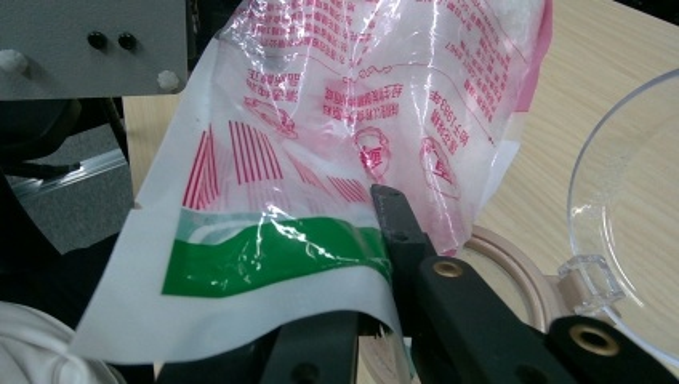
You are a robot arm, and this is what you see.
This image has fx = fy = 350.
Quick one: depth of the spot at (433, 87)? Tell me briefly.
Depth: 11.6 cm.
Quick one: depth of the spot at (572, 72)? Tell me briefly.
Depth: 35.8 cm.
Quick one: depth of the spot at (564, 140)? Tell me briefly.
Depth: 30.3 cm.
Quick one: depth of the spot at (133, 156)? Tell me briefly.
Depth: 34.9 cm.
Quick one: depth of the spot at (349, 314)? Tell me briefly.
Depth: 6.2 cm.
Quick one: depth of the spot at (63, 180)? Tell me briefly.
Depth: 121.4 cm.
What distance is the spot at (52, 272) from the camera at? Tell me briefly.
The camera is 35.0 cm from the spot at (52, 272).
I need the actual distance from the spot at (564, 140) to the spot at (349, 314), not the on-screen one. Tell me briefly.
31.7 cm
